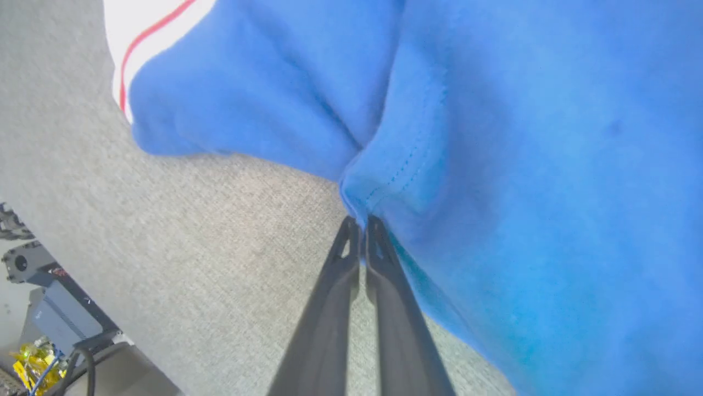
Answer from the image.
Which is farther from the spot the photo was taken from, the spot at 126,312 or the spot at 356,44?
spot at 126,312
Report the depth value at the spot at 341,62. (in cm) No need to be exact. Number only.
10
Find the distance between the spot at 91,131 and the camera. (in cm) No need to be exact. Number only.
13
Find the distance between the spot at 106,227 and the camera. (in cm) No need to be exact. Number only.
14
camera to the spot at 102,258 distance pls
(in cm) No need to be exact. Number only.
14
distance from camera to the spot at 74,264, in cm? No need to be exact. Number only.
15
